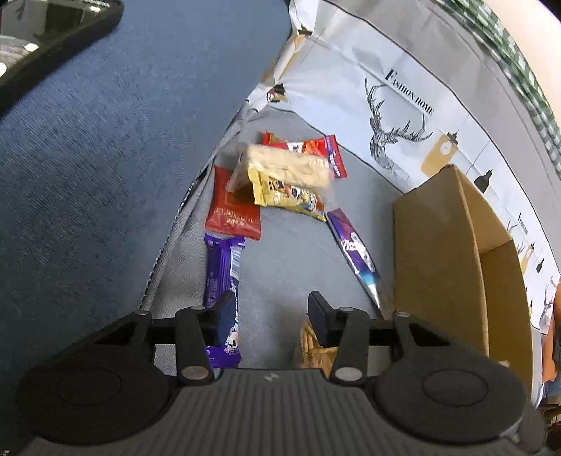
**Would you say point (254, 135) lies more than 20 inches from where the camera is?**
No

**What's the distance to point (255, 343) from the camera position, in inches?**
8.5 inches.

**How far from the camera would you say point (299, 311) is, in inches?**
Roughly 9.8 inches from the viewpoint.

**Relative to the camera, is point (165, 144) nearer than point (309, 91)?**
Yes

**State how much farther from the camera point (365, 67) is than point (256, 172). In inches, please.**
Point (365, 67) is 6.8 inches farther back.

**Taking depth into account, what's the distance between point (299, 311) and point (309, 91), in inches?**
I get 15.9 inches.

